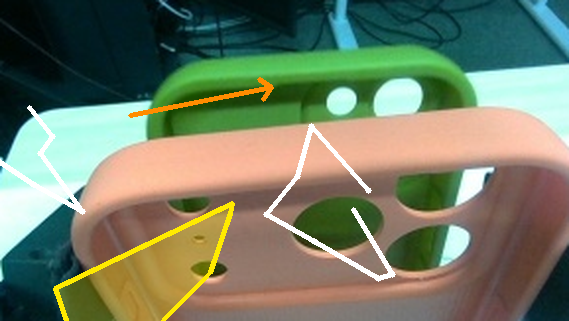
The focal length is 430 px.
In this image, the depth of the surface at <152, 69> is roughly 127 cm.
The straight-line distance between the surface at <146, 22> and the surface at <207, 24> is 44 cm.
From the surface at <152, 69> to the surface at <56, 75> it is 27 cm.
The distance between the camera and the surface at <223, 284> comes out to 8 cm.
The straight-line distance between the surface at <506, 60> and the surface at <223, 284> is 163 cm.
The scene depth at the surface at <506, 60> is 147 cm.
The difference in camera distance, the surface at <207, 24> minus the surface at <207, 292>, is 149 cm.
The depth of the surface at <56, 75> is 119 cm.
